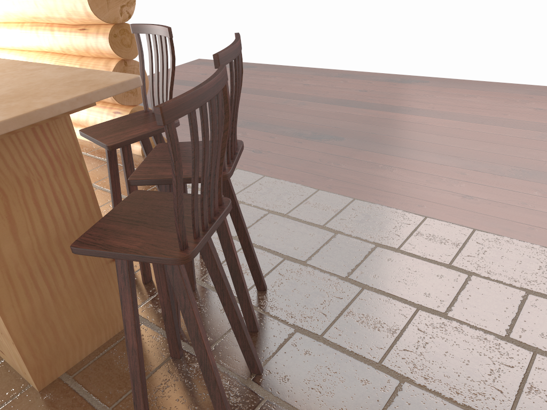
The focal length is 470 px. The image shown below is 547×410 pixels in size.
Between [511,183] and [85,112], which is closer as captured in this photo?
[511,183]

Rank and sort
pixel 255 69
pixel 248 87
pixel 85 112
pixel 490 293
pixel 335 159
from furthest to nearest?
1. pixel 255 69
2. pixel 248 87
3. pixel 85 112
4. pixel 335 159
5. pixel 490 293

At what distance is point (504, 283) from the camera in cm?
241

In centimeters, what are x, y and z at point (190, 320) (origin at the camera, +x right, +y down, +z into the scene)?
(-28, 39, 161)

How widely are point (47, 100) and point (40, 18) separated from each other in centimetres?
330

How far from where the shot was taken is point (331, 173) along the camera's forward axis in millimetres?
3716

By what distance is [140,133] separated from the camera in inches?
94.5

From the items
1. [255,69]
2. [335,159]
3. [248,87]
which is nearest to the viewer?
[335,159]

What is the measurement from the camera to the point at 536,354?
6.58 ft

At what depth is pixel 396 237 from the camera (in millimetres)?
2860

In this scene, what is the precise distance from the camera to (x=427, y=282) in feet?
8.14

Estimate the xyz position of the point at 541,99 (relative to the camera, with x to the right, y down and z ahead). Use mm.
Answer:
(2645, -1040, 4668)

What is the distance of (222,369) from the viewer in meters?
2.11

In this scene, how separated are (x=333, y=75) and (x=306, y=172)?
293 cm

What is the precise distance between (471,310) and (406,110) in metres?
2.93

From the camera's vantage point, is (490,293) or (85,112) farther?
(85,112)

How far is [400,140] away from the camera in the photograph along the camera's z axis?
4136 millimetres

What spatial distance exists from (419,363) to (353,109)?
340 centimetres

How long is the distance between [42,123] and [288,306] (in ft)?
4.65

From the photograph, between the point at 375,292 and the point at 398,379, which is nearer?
the point at 398,379

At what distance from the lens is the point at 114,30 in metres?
3.86

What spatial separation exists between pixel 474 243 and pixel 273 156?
1921mm

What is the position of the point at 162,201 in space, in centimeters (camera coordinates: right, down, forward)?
(-40, -1, 172)
